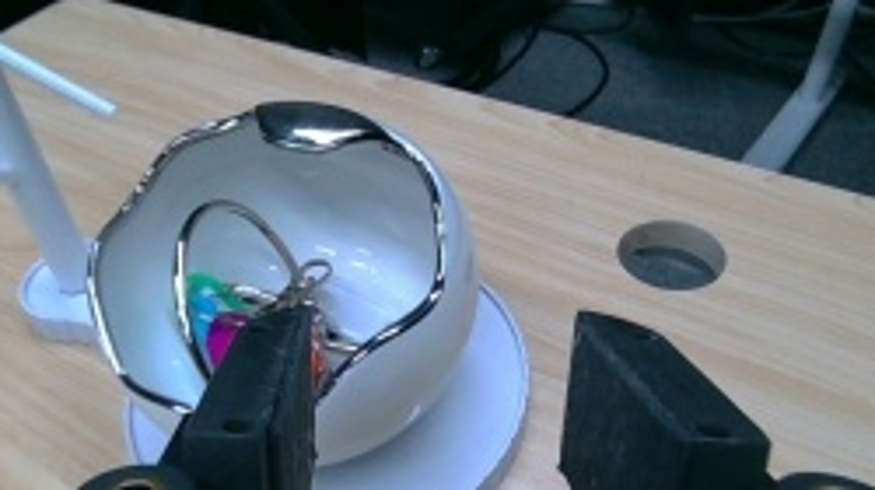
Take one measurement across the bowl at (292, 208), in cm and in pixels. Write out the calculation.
Physical span ≈ 13.7 cm
Opposite edges: (98, 238), (472, 314)
Span in the image = √((472 − 98)² + (314 − 238)²) = 382 px
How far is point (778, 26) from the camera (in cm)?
170.1
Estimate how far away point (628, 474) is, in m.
0.09
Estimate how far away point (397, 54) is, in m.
1.72
